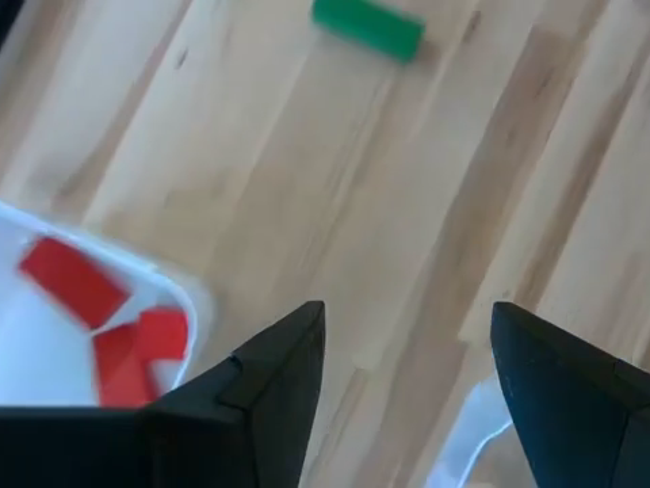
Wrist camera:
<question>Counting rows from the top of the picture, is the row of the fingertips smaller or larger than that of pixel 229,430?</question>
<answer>smaller</answer>
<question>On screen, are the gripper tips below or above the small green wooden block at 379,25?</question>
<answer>below</answer>
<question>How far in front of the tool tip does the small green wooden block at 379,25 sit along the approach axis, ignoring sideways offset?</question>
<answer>23.4 cm</answer>
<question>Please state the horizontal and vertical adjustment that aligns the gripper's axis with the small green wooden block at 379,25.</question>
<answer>0.8 cm left; 9.6 cm up</answer>
